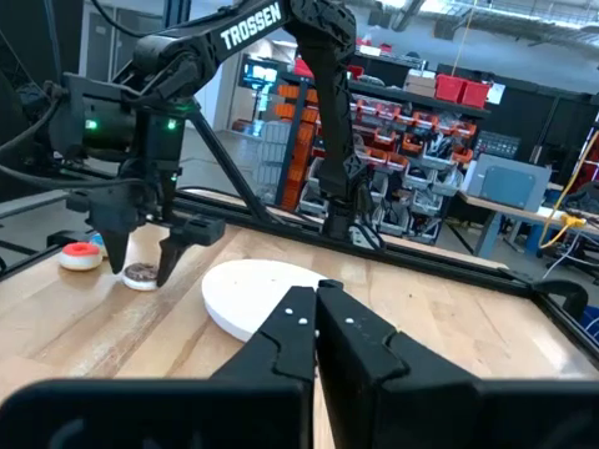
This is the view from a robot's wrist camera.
### depth from camera for pixel [374, 19]
A) 276.7 centimetres B) 179.4 centimetres C) 426.9 centimetres
C

### How far does pixel [177, 79] lie from the point of view of this shot?
A) 40.1 centimetres B) 75.3 centimetres C) 141.5 centimetres
A

### What distance is pixel [459, 152] from the camera at?
A) 217.2 centimetres B) 143.0 centimetres
A

